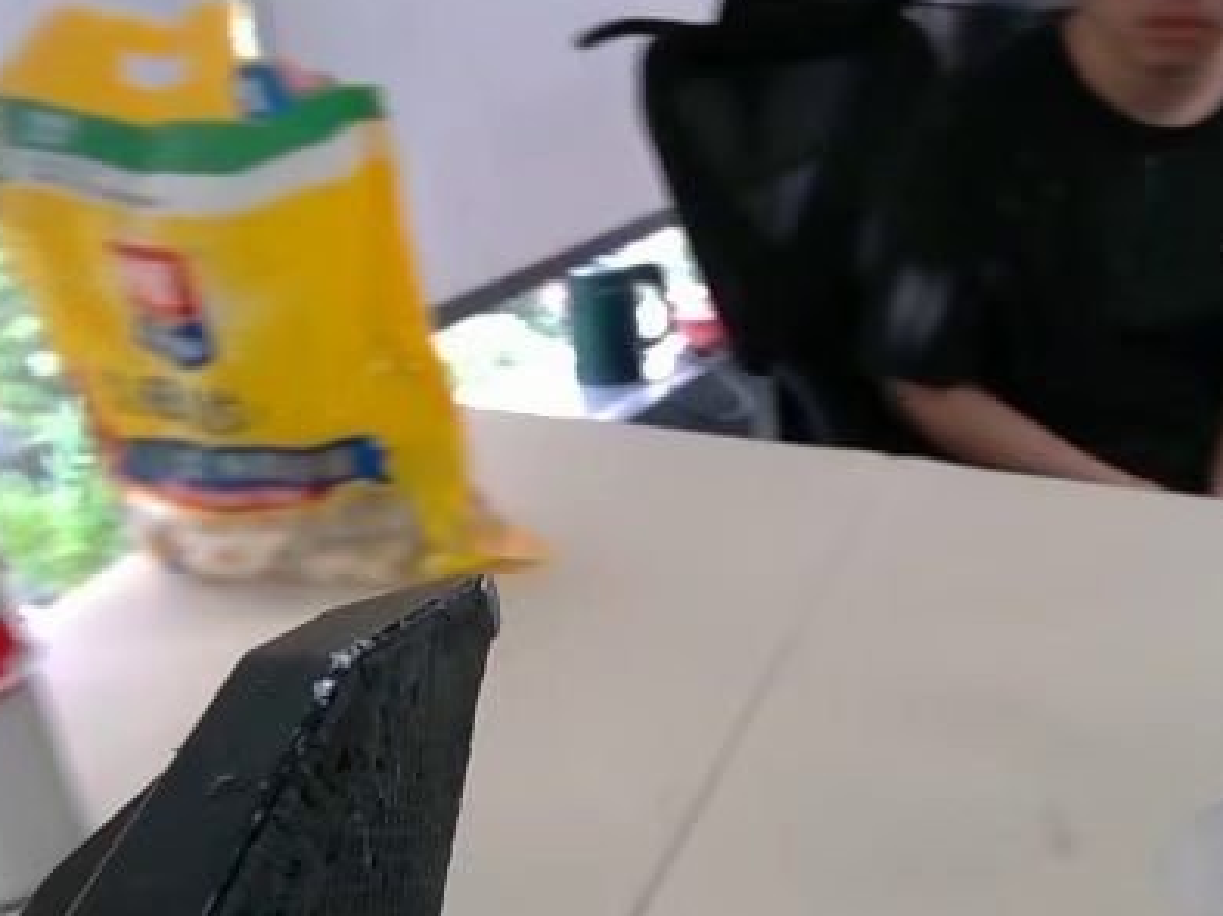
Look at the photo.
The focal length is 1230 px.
### The yellow bag width? Tell me briefly.
The yellow bag is roughly 19 cm across.

### How much is the distance from the person to the yellow bag? Answer in a sentence.
Measured point to point, the person and the yellow bag are 75 cm apart.

### Measure longest side of the yellow bag. Answer in a sentence.
The longest side of the yellow bag is approximately 27 cm.

### Looking at this photo, is the person or the yellow bag farther from where the picture was taken? Answer in a sentence.
Looking at the person and the yellow bag, the one further back is the person.

